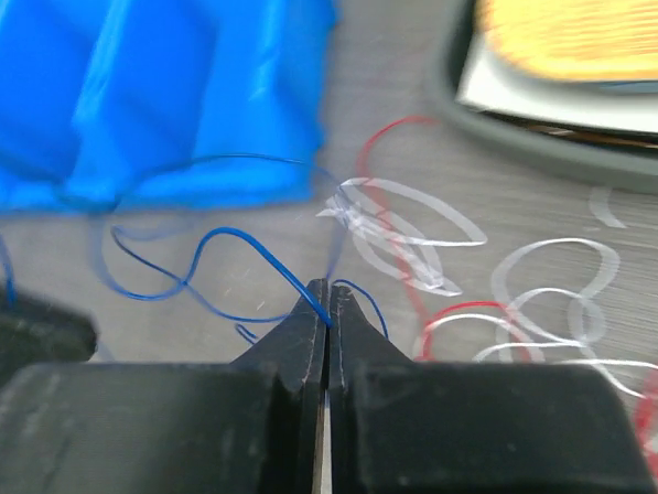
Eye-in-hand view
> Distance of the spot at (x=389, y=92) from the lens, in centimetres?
37.4
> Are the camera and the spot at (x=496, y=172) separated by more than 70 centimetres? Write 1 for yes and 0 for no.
0
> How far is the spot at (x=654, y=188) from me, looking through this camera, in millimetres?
258
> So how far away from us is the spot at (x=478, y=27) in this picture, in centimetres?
32.1
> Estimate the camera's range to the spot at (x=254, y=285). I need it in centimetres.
35.7
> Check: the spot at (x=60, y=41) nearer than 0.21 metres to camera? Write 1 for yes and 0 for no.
0
